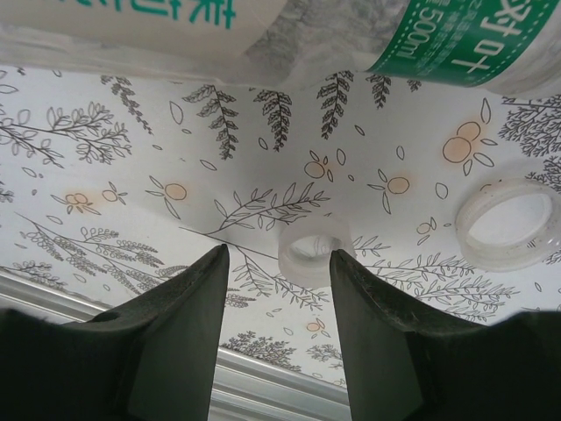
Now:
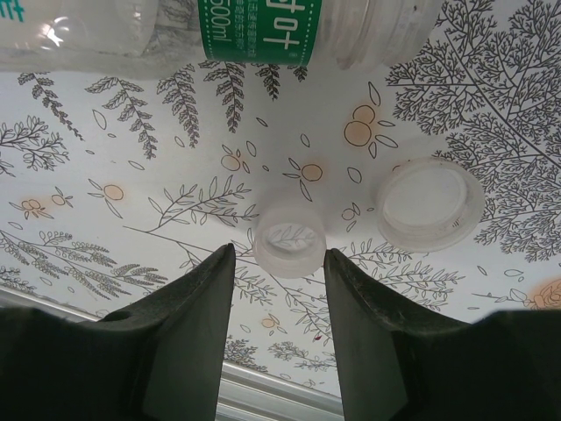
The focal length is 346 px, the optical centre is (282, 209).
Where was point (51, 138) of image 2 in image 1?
[114, 128]
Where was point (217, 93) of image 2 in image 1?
[319, 95]
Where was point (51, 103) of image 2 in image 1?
[121, 90]
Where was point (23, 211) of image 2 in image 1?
[66, 205]
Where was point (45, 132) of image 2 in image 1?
[108, 121]
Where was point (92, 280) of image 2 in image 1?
[133, 279]
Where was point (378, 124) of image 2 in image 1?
[480, 141]
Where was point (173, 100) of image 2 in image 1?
[266, 99]
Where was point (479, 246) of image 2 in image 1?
[543, 264]
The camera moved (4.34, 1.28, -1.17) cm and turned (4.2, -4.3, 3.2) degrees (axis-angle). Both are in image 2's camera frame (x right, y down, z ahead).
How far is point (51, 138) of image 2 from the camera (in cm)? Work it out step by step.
In image 1: (114, 128)
Lens distortion: small
Corrected for the turn = (114, 128) rotated by (-4.2, 4.3, -3.2) degrees = (144, 165)
Disparity in x = 144 - 51 = 93 px
Pixels from centre = 144 - 282 = -138 px
Depth = (focal length * move right - pixels from centre * move ahead) / disparity = (346 * 4.34 - (-138) * (-1.17)) / 93 = (1501.64 - 161.46) / 93 = 1340.18 / 93 = 14.4 cm
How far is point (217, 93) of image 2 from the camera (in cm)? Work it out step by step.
In image 1: (319, 95)
Lens distortion: small
Corrected for the turn = (319, 95) rotated by (-4.2, 4.3, -3.2) degrees = (339, 119)
Disparity in x = 339 - 217 = 122 px
Pixels from centre = 339 - 282 = 57 px
Depth = (focal length * move right - pixels from centre * move ahead) / disparity = (346 * 4.34 - 57 * (-1.17)) / 122 = (1501.64 - (-66.69)) / 122 = 1568.33 / 122 = 12.9 cm
